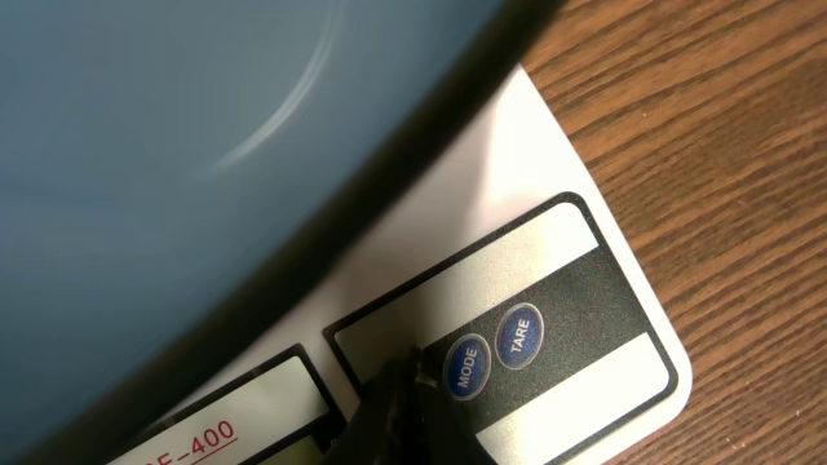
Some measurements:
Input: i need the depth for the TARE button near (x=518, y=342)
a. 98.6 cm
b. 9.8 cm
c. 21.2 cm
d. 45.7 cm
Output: b
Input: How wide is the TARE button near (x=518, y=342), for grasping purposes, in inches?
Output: 0.4 in
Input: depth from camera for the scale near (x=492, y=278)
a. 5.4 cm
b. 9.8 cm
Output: b
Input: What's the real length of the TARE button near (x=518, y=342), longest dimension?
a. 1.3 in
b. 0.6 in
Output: b
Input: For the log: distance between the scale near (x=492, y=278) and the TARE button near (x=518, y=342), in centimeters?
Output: 1.6 cm
